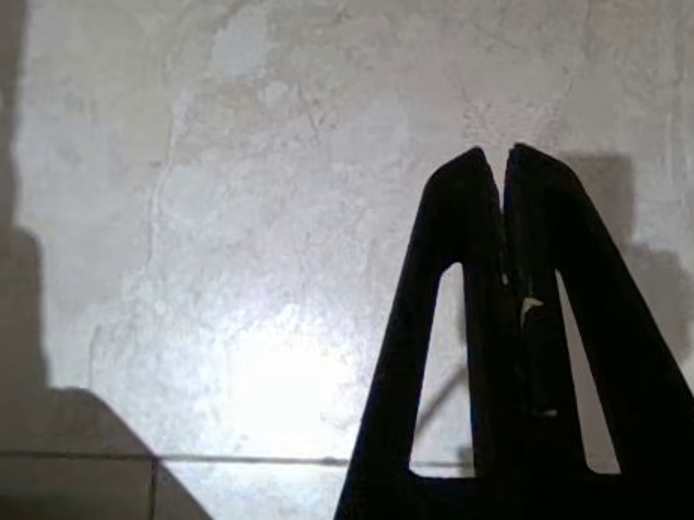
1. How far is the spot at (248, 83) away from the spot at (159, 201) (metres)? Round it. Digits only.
0.09
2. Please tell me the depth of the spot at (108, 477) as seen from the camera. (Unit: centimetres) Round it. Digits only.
61
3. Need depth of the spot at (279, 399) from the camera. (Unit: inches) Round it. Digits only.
24
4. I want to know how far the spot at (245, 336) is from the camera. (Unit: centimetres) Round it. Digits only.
61
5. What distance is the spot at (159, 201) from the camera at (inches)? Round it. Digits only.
24
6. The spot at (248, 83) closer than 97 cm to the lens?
Yes
